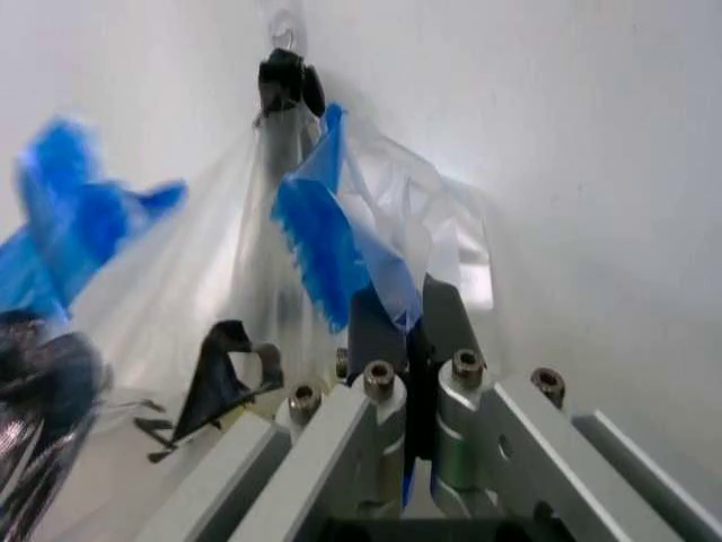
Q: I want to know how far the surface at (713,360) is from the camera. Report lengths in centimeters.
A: 31.8 cm.
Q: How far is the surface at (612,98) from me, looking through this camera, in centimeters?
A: 29.3 cm or so.
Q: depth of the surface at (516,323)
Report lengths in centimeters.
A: Close to 35.6 cm.
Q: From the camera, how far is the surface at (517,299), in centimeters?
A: The camera is 35.1 cm from the surface at (517,299).
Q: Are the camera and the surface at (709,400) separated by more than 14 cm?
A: Yes
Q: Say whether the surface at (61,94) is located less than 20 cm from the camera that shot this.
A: No
